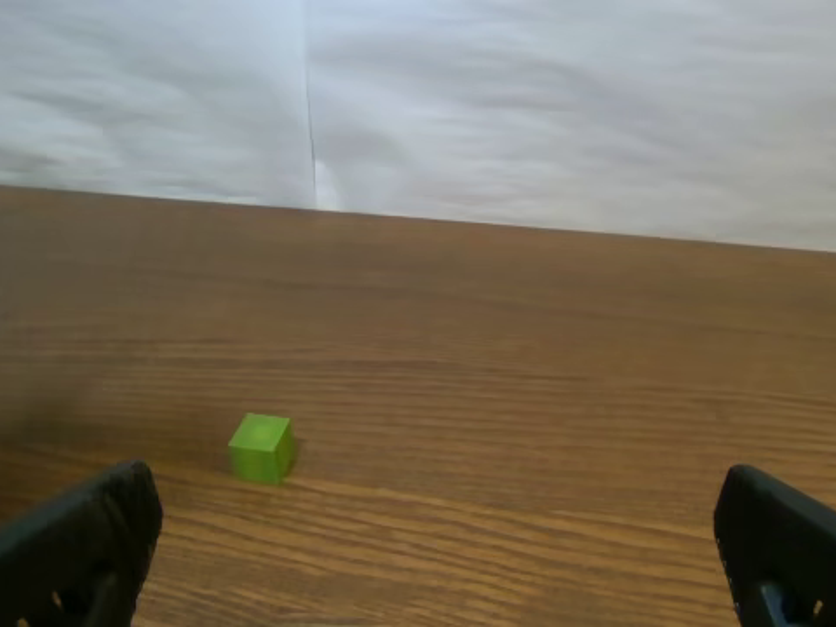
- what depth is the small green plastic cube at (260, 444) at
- 30.5 centimeters
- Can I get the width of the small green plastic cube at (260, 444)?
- 3.5 centimeters
